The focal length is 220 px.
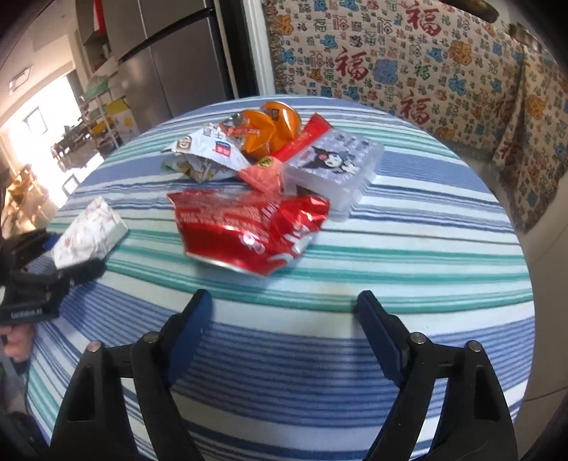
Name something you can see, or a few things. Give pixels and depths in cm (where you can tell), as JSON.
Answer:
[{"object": "crushed red can", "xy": [249, 231], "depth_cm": 9.6}, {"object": "clear plastic box", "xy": [334, 167]}]

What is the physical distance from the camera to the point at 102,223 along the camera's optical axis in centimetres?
14.1

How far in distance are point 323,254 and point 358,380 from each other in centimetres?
8.0

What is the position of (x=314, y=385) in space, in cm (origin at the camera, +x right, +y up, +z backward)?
(1.6, -7.6, -9.0)

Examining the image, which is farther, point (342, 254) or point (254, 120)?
point (254, 120)

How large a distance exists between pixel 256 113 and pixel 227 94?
0.754 m

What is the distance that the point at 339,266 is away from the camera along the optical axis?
0.431 ft

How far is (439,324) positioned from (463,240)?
0.257 feet

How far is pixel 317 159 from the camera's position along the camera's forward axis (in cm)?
15.3

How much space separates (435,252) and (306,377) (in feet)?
0.389

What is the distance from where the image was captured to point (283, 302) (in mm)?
120

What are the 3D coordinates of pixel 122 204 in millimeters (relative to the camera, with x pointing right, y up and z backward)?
(-184, 35, -203)

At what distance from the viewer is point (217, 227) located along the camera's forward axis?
0.093 metres

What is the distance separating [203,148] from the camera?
15.6 cm

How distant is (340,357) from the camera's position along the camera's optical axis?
0.098 m

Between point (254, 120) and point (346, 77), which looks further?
point (346, 77)

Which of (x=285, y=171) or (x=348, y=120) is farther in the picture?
(x=348, y=120)

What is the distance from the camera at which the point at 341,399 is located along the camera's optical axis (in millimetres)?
83
